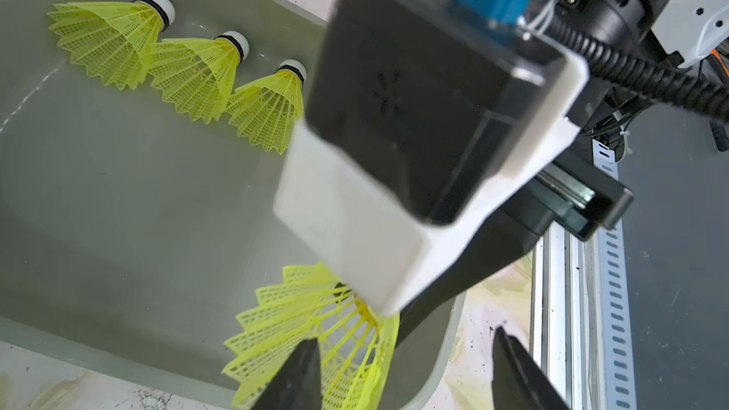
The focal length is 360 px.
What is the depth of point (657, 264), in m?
0.455
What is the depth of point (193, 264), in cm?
26.2
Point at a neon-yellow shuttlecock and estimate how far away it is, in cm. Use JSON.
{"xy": [100, 29], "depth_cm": 26.9}
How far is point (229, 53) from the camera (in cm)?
29.5
